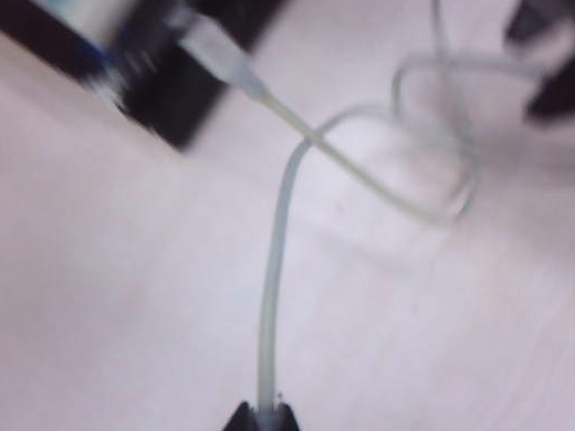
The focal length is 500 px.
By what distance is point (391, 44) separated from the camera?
253mm

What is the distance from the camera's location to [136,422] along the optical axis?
0.261 meters

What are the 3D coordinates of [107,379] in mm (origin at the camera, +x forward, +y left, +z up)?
(266, 93, -85)

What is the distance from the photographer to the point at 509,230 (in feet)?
0.765

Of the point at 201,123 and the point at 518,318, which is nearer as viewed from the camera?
the point at 518,318

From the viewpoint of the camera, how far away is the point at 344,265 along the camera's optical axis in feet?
0.811

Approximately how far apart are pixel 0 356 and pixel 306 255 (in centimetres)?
17.6

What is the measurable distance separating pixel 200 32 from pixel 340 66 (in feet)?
0.233

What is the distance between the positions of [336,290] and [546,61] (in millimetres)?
150

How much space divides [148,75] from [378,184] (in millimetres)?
119

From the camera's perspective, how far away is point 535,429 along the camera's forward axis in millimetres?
222

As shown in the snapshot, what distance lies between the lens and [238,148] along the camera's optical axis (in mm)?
265

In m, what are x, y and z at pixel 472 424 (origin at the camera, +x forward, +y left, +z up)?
(0.228, -0.085, -0.097)

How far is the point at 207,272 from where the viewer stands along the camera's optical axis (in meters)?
0.261

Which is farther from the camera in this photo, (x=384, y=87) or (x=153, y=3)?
(x=384, y=87)

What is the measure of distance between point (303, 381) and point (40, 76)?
0.725 ft

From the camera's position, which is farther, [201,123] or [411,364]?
[201,123]

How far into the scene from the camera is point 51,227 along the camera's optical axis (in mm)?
282

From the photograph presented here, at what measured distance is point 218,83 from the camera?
0.844ft

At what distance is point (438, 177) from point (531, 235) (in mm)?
51

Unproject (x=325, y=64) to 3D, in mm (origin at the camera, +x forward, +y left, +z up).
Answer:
(259, -20, 78)
